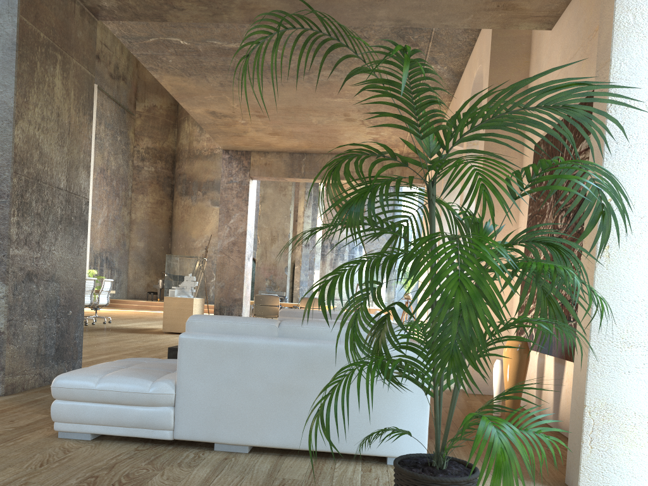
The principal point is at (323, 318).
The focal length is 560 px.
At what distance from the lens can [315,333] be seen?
3.03 metres

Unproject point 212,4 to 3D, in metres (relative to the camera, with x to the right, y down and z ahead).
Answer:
(-0.93, -2.63, 4.67)

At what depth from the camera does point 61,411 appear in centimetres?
302

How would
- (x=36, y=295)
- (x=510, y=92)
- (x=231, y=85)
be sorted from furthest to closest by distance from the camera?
1. (x=231, y=85)
2. (x=36, y=295)
3. (x=510, y=92)

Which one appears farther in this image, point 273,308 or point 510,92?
point 273,308

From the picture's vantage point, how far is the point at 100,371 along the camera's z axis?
10.3 ft

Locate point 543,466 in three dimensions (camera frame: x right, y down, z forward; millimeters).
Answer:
(1210, 816, 3069)

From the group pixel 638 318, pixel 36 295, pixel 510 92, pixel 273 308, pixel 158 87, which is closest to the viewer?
pixel 510 92

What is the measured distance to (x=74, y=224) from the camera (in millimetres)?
4889

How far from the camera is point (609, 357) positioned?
102 inches

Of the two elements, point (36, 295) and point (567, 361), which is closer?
point (567, 361)

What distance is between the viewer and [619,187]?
1898 mm

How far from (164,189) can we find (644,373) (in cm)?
2661

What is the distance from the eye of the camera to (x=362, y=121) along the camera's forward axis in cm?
927

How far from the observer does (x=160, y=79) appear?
26.1ft

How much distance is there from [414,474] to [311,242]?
17963 mm

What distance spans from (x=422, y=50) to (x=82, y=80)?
384cm

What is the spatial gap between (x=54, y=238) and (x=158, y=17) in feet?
7.14

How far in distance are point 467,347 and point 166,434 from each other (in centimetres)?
192

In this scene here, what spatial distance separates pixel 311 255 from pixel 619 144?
1717cm

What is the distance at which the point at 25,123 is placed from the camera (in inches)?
163

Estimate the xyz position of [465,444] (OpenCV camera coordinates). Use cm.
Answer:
(88, 78, 345)

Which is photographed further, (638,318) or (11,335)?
(11,335)
